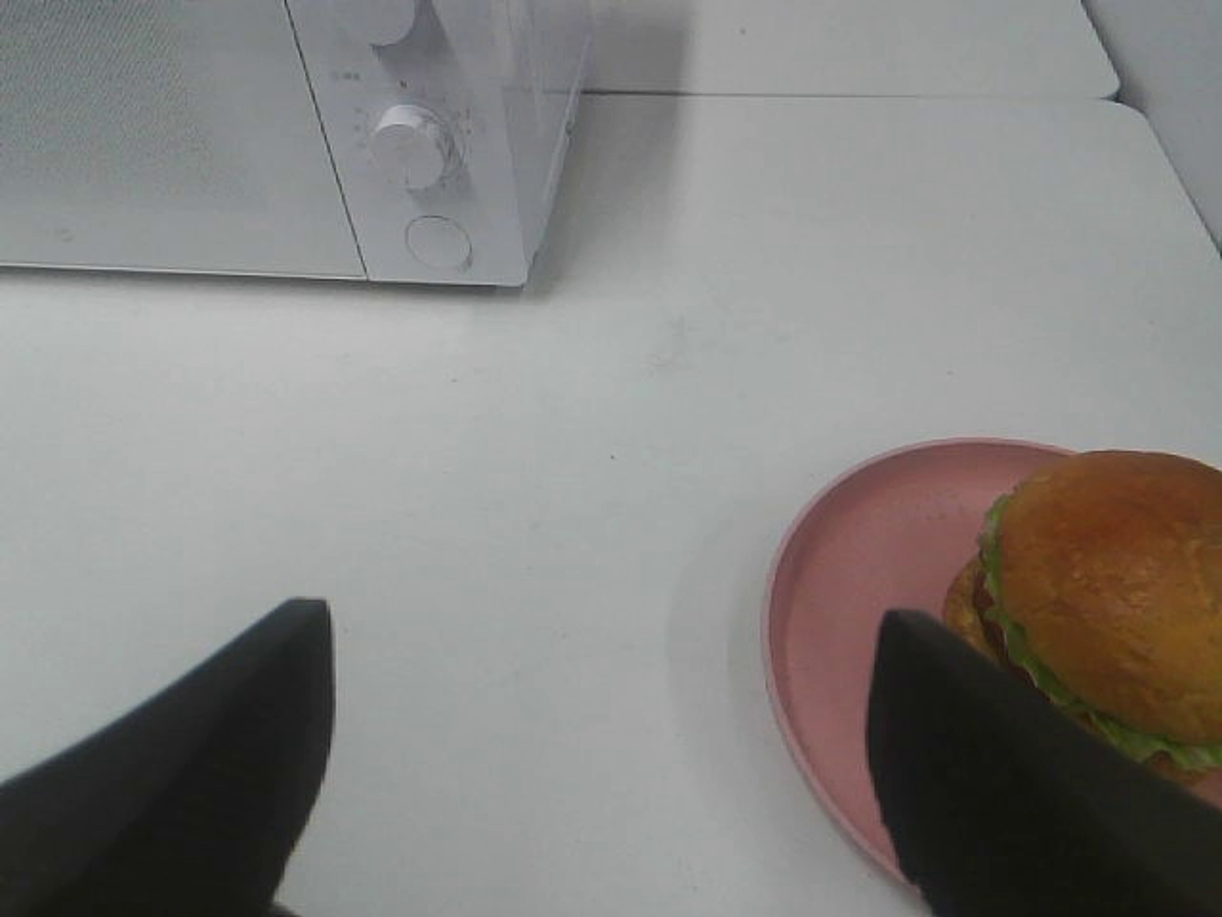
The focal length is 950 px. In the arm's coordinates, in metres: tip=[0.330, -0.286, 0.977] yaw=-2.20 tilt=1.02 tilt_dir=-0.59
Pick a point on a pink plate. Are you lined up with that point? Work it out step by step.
Pink plate: pixel (858, 575)
Going straight down, the gripper lands: below the image
Gap right in the image ≈ 0.094 m
Gap up in the image ≈ 0.143 m
Image right, in the arm's axes = (cos(yaw), sin(yaw)) = (cos(-2.20), sin(-2.20)) = (-0.589, -0.808)
Image up, in the arm's axes = (-sin(yaw), cos(yaw)) = (0.808, -0.589)
Move = gap right × image right + gap up × image up = 0.094 × (-0.589, -0.808) + 0.143 × (0.808, -0.589) = (0.060, -0.160) m
New position = tip + move = (0.330, -0.286) + (0.060, -0.160) = (0.390, -0.446) m
Length of the move = √(0.060² + (-0.160)²) = 0.171 m
Lined up (within 0.02 m)? 0.171 ≥ 0.02, so no
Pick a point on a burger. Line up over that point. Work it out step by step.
Burger: pixel (1119, 595)
Going straight down, the gripper lands: below the image
Gap right in the image ≈ 0.147 m
Gap up in the image ≈ 0.085 m
Image right, in the arm's axes = (cos(yaw), sin(yaw)) = (cos(-2.20), sin(-2.20)) = (-0.589, -0.808)
Image up, in the arm's axes = (-sin(yaw), cos(yaw)) = (0.808, -0.589)
Move = gap right × image right + gap up × image up = 0.147 × (-0.589, -0.808) + 0.085 × (0.808, -0.589) = (-0.018, -0.169) m
New position = tip + move = (0.330, -0.286) + (-0.018, -0.169) = (0.312, -0.455) m
Length of the move = √((-0.018)² + (-0.169)²) = 0.170 m
Lined up before the move (within 0.02 m)? 0.170 ≥ 0.02, so no
